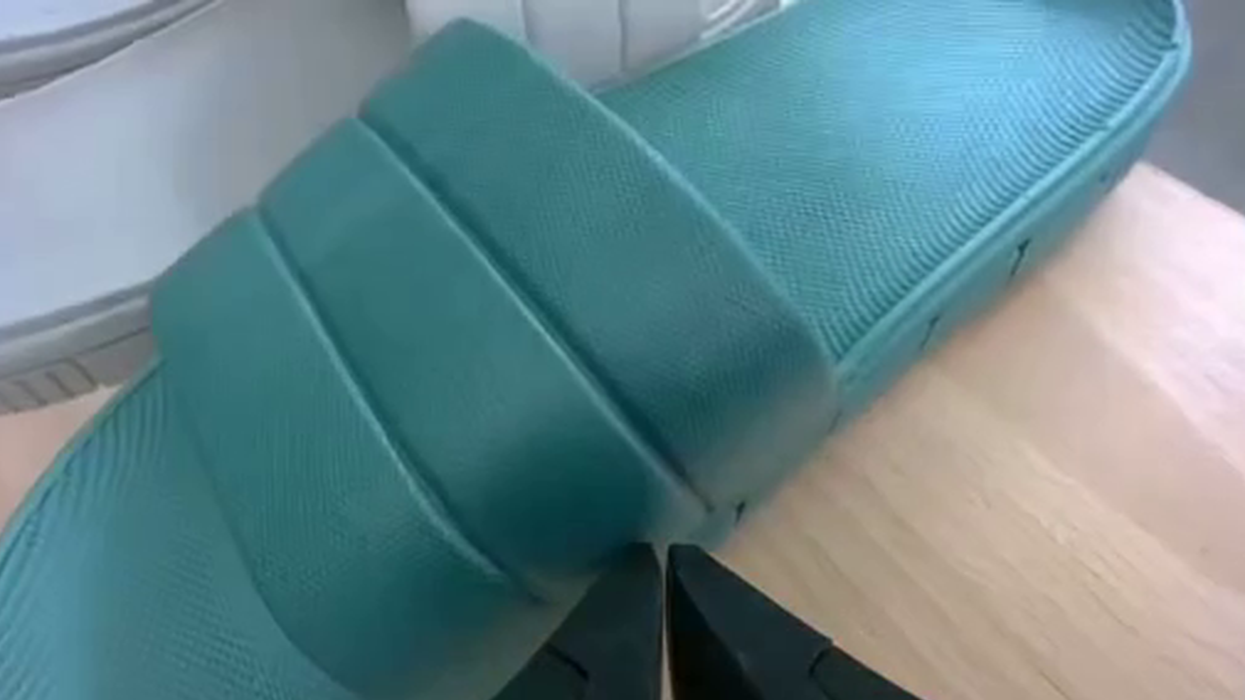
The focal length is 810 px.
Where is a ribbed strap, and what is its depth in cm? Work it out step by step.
Location: (494, 373)
Edge pixels: (239, 541), (688, 191)
Size in the image = sqrt((688 - 239)**2 + (541 - 191)**2) = 569 px
Real size ~ 7.8 cm
Distance = focal length * real size / size in the image = 810 * 7.8 / 569 = 11.1 cm
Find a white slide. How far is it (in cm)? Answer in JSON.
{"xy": [6, 223], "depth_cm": 17.0}
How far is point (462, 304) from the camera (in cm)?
10.8
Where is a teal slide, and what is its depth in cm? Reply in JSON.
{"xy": [560, 299], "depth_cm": 10.5}
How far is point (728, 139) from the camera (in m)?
0.157
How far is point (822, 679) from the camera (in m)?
0.068
